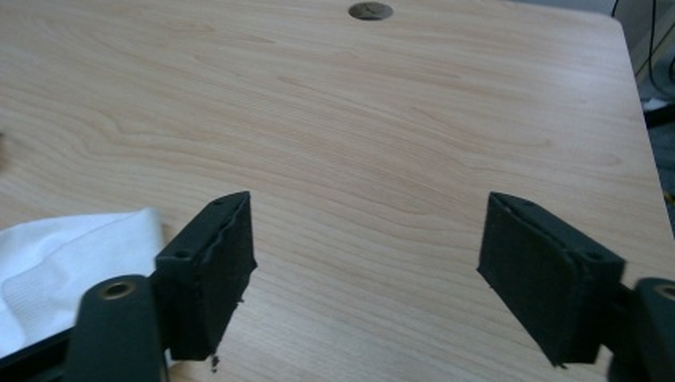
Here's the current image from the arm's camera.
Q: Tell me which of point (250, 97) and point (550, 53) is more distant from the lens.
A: point (550, 53)
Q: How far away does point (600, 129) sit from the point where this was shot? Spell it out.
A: ten inches
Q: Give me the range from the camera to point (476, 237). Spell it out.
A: seven inches
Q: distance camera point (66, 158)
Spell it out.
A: nine inches
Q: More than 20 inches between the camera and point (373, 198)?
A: no
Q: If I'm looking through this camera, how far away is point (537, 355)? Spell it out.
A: six inches
